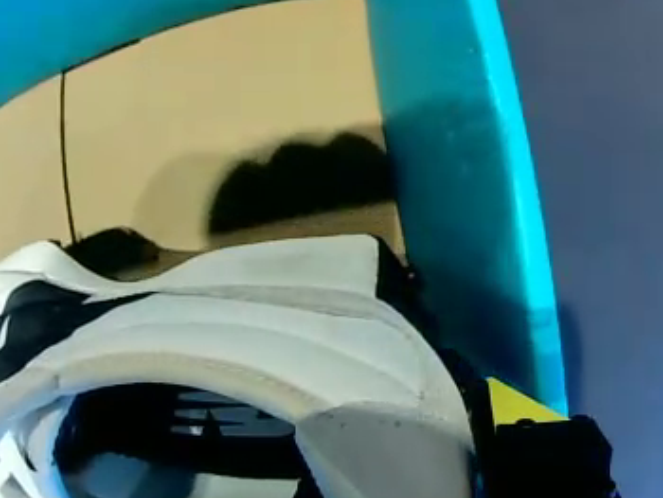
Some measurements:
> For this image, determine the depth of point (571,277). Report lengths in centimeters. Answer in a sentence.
The range from the camera to point (571,277) is 23.9 cm.
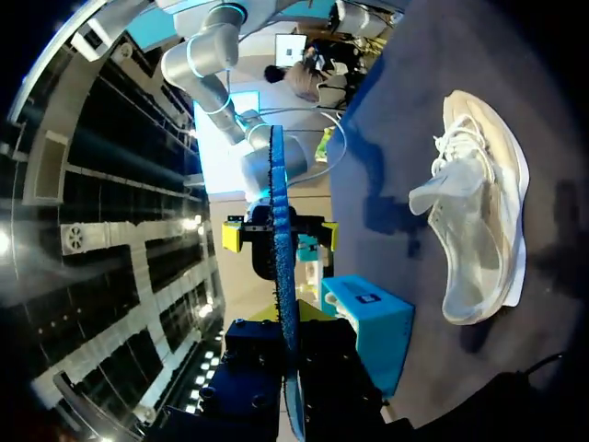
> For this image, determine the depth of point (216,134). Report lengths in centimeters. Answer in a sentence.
The range from the camera to point (216,134) is 166.2 cm.
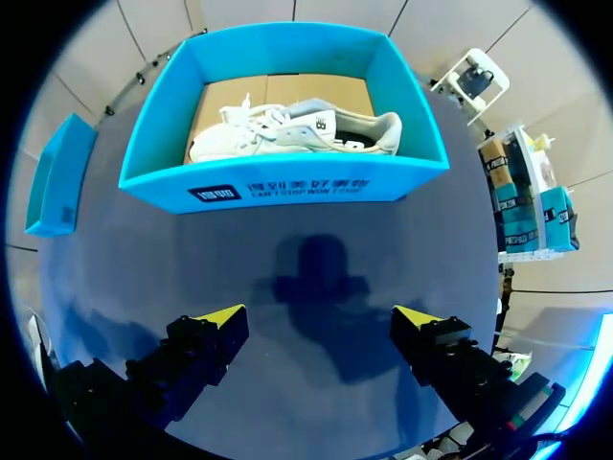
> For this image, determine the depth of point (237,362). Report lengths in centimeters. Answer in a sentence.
The range from the camera to point (237,362) is 25.6 cm.
